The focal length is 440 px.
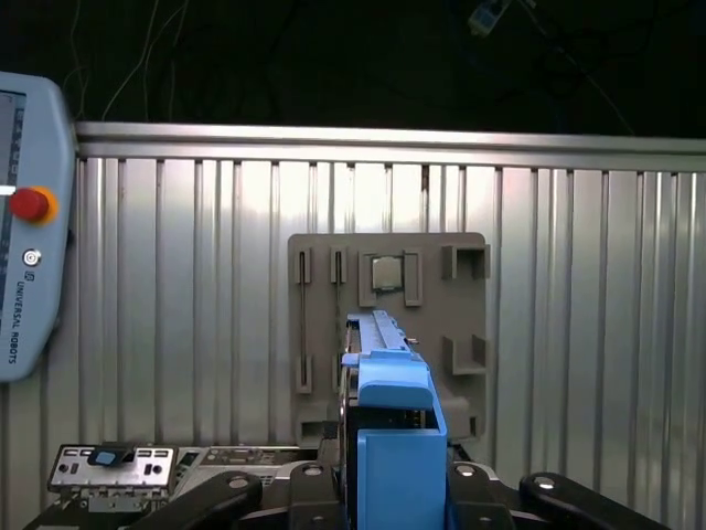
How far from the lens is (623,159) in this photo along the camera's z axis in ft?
1.55

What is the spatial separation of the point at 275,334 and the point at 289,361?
3.3cm

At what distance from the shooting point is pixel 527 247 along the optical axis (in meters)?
0.47

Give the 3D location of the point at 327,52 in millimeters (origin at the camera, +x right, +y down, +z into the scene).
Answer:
(-76, -640, 1273)

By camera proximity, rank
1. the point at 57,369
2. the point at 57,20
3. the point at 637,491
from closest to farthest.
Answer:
1. the point at 57,369
2. the point at 637,491
3. the point at 57,20

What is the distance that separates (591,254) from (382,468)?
0.46 m

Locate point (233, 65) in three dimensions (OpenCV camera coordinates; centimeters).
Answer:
(-34.9, -59.7, 126.3)

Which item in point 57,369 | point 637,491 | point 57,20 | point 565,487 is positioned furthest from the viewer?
point 57,20

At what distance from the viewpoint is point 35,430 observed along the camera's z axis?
0.45m

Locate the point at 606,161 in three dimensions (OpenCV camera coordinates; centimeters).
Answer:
(27.7, -11.9, 47.3)

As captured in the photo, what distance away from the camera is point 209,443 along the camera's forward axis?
1.515 feet

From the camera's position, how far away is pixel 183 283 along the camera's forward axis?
0.46 meters

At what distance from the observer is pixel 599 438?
0.48m

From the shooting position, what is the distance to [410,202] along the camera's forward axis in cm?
46.6

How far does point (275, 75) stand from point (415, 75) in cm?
41.3

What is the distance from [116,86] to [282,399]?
3.944ft

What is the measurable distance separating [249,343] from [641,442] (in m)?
0.45

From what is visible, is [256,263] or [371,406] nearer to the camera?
[371,406]

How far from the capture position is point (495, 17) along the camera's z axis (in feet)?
4.24

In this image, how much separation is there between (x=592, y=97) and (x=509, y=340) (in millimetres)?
1181

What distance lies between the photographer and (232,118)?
49.89 inches

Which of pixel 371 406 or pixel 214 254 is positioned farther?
pixel 214 254
